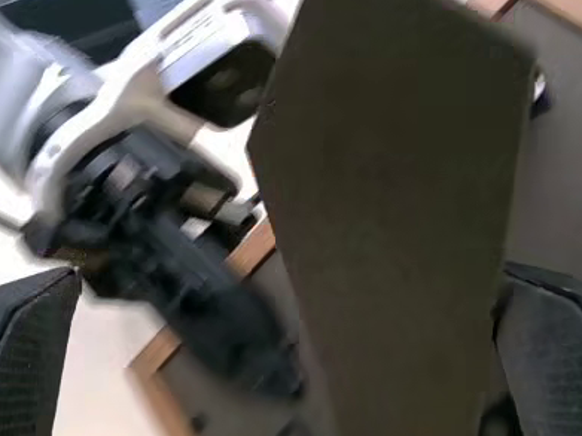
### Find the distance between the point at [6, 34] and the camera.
Around 23.9 centimetres.

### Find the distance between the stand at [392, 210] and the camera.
Around 10.1 centimetres.

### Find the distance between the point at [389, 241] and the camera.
Around 10.5 centimetres.

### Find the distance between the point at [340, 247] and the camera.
Around 11.0 centimetres.

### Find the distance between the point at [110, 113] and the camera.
Around 20.0 centimetres.

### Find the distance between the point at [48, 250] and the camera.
Around 21.0 centimetres.

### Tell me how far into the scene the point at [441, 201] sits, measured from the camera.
Depth: 9.6 centimetres.

